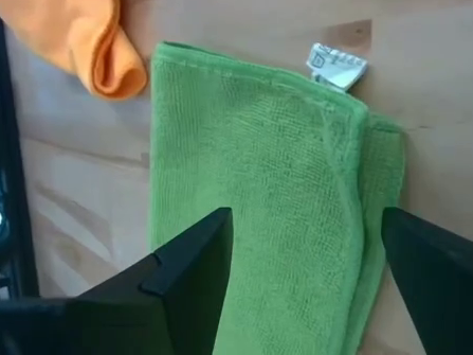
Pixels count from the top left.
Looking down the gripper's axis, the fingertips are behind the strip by 46 mm.
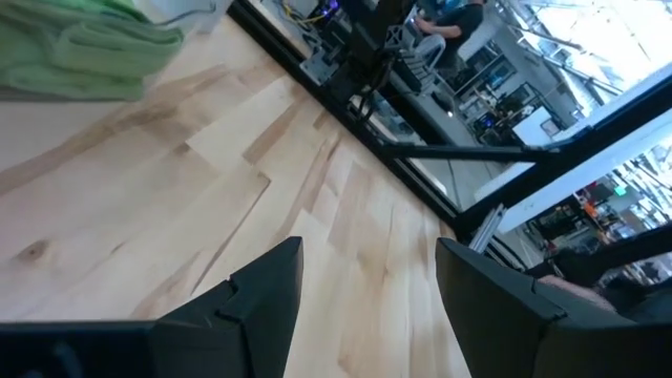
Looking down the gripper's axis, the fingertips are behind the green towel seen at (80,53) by 139 mm.
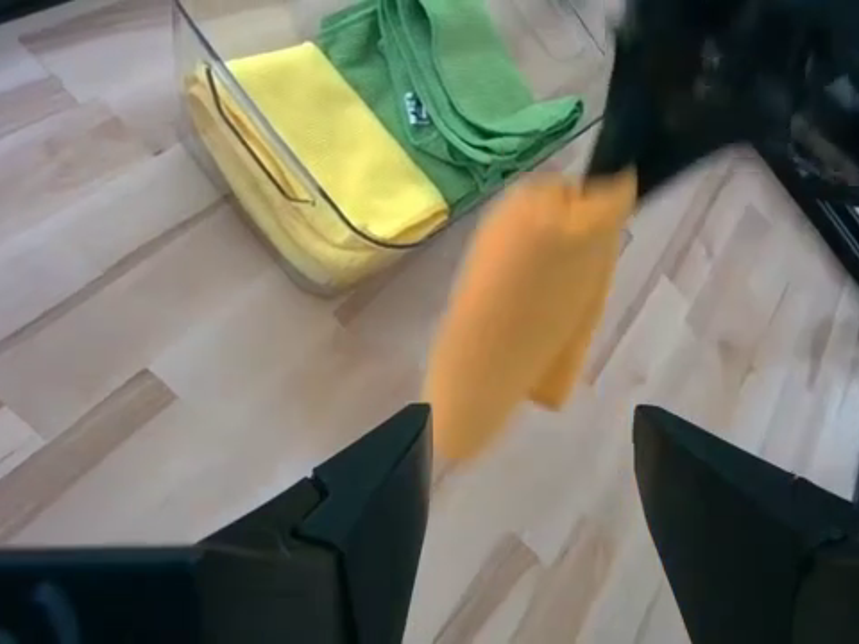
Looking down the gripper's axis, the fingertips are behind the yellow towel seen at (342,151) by 269 mm.
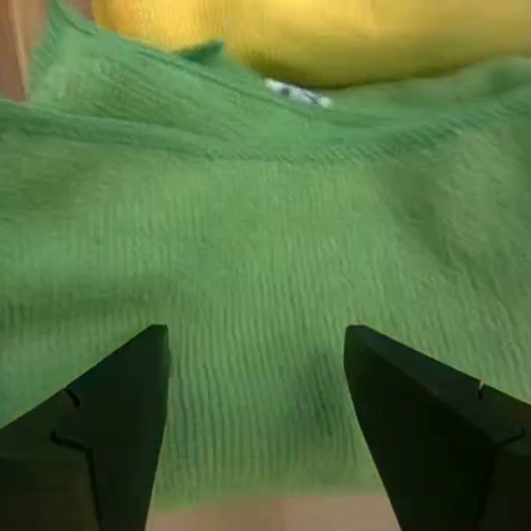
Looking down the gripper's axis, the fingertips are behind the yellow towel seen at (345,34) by 73 mm.
